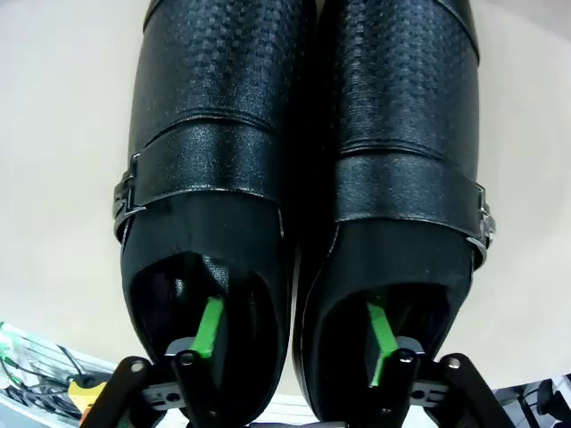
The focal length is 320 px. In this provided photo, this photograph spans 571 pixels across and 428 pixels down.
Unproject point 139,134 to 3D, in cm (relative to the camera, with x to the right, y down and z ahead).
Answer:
(-6.2, -3.7, 12.5)

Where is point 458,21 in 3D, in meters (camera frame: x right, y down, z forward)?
(0.080, -0.092, 0.115)

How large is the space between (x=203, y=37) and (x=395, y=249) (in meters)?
0.109

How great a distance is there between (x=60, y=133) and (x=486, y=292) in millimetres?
311

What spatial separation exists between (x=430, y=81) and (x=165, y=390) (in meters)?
0.153

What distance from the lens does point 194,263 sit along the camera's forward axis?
111mm

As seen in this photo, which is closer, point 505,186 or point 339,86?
point 339,86

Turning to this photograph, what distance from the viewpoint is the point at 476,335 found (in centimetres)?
21.8

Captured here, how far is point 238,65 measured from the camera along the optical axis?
0.375ft

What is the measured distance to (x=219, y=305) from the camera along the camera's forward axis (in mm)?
115

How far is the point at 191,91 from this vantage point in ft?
0.374

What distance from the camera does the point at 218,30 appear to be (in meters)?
0.113

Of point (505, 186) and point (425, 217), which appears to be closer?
point (425, 217)

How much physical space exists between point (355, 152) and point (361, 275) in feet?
0.146

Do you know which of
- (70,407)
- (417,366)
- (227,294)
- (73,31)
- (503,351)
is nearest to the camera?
(417,366)

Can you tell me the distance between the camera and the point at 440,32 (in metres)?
0.112

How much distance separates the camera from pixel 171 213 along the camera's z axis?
10.8cm

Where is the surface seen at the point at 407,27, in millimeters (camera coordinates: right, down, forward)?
(50, -80, 111)

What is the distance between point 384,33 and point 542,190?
0.505 ft

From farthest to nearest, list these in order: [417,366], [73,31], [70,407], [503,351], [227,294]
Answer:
[70,407] → [503,351] → [73,31] → [227,294] → [417,366]

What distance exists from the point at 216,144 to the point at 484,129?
0.149 metres

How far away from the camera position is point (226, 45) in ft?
0.372

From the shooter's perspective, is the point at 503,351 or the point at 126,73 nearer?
the point at 126,73
